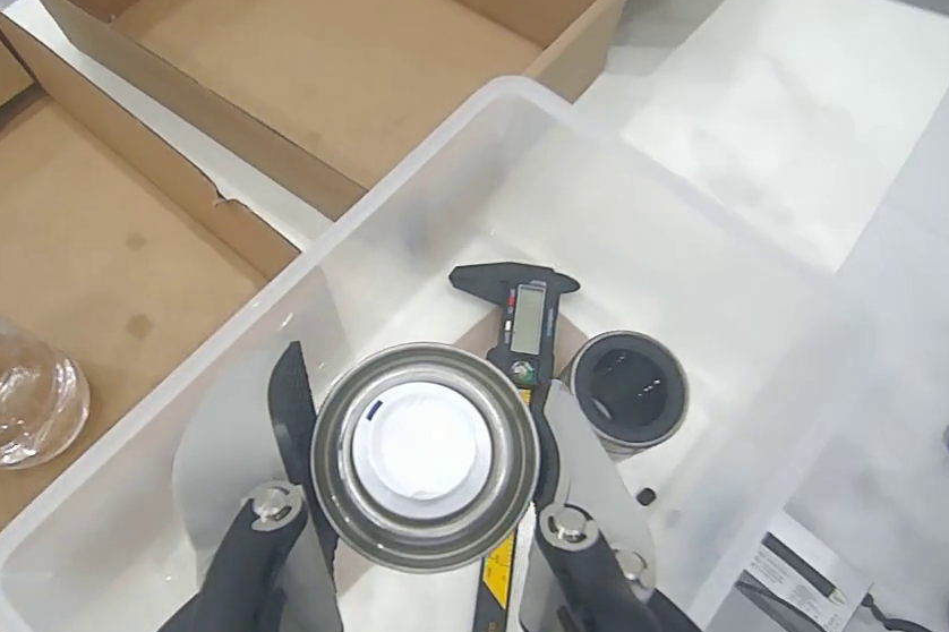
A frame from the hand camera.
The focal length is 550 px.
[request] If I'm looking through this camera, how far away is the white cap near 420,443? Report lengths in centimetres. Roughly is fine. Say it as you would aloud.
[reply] Eleven centimetres.
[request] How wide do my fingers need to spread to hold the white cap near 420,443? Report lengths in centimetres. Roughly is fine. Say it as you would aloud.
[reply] Three centimetres.
